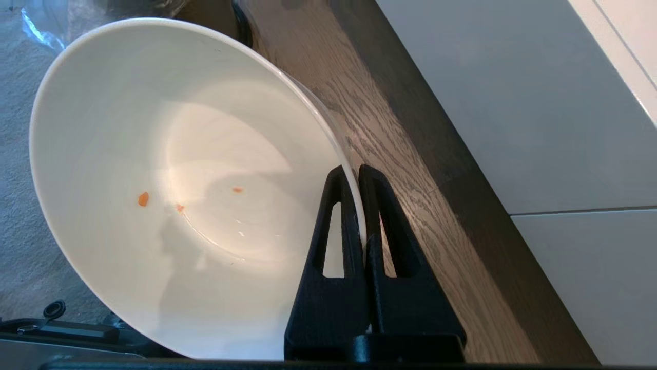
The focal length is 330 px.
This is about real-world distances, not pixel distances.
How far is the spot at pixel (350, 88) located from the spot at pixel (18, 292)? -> 77.3 centimetres.
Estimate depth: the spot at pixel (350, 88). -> 70.8 centimetres.
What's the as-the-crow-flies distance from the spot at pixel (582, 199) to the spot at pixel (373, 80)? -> 45.1 centimetres.
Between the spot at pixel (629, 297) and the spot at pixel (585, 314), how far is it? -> 13.5 centimetres.
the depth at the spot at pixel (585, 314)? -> 53.0 centimetres.
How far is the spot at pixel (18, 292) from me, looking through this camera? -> 64.2 centimetres.
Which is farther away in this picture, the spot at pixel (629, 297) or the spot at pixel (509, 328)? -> The spot at pixel (509, 328).
